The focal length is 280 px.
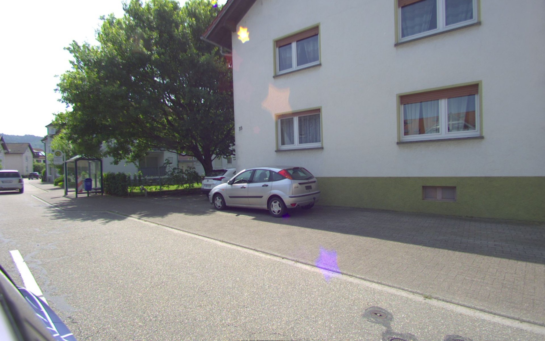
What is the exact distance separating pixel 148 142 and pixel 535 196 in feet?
65.8

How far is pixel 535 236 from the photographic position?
539 centimetres

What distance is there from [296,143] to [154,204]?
6.98 metres

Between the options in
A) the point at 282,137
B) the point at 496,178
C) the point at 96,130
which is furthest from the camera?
the point at 96,130

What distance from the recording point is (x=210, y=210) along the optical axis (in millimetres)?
9967

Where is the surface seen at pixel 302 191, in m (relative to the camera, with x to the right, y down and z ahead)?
(0.96, 0.62, 8.07)

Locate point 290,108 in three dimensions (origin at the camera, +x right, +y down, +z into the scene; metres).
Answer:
(0.82, -2.15, 10.35)

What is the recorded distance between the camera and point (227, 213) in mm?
9379

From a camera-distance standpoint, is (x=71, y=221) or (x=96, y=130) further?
(x=96, y=130)

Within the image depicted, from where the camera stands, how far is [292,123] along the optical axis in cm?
1084

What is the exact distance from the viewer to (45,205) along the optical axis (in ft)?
48.3

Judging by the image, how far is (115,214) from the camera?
34.0 feet

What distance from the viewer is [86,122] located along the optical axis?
15103mm

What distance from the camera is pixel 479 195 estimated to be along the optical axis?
23.1 ft

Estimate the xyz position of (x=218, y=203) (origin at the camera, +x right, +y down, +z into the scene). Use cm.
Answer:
(-174, 115, 979)

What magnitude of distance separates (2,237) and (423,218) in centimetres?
1035

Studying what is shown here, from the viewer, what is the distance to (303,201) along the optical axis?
800 centimetres

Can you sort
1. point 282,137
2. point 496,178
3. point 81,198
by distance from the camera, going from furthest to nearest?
1. point 81,198
2. point 282,137
3. point 496,178

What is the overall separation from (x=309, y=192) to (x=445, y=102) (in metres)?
4.31

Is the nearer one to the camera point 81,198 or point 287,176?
point 287,176

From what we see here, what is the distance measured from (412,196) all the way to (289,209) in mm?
3486

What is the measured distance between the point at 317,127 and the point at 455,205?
15.9 ft
